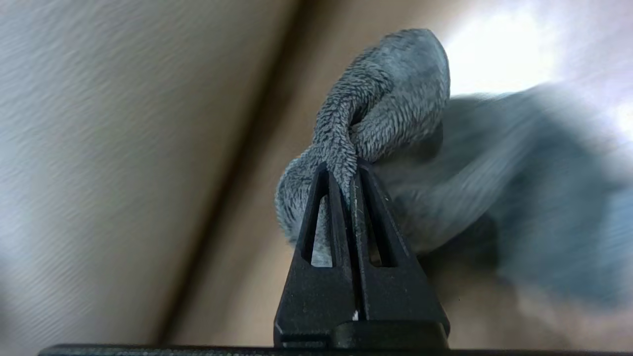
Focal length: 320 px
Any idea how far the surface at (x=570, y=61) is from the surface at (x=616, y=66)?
1.7 cm
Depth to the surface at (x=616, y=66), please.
14.6 cm
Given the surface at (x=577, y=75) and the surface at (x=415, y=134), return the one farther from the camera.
the surface at (x=577, y=75)
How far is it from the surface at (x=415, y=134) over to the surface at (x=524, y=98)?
8.4 cm
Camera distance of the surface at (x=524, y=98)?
16.3 cm
